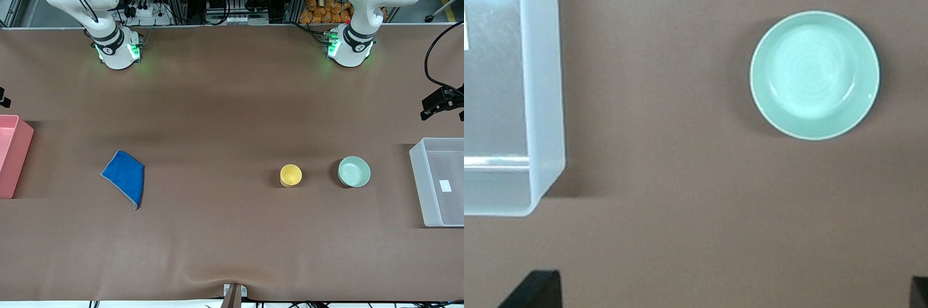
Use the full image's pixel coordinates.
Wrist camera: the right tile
[request] What's the distance from my viewpoint to the bowl seen at column 815, row 73? No need to be exact.
[reply] Its depth is about 592 mm.
[request] What's the minimum gripper opening that fits around the bowl seen at column 815, row 73? No need to be exact.
[reply] I'd put it at 128 mm.
